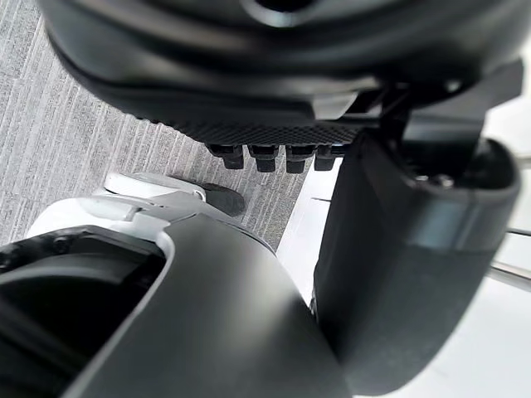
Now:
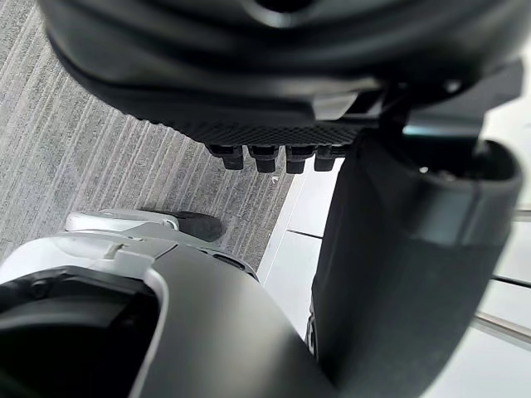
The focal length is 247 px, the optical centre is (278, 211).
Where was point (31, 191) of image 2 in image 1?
[68, 160]
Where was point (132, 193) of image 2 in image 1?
[160, 162]
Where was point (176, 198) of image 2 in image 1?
[201, 166]
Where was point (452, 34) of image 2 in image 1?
on the gripper
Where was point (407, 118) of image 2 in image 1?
on the gripper
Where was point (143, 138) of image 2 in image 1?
hidden
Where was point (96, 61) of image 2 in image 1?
on the gripper
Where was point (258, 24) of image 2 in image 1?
on the gripper
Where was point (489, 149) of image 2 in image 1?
on the gripper
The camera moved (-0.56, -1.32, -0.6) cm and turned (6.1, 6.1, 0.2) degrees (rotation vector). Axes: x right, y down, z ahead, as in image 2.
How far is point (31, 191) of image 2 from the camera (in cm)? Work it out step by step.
Match in image 1: (68, 160)
Lens distortion: small
With the camera's turn undone = (68, 160) rotated by (-6.1, -6.1, -0.2) degrees = (22, 184)
Shift in x = 22 − 31 = -9 px, too small to triangulate
Estimated depth ≈ 49.2 cm
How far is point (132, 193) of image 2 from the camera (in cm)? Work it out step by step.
Match in image 1: (160, 162)
Lens distortion: small
With the camera's turn undone = (160, 162) rotated by (-6.1, -6.1, -0.2) degrees = (128, 187)
Shift in y = 187 − 193 = -6 px, too small to triangulate
Estimated depth ≈ 54.7 cm
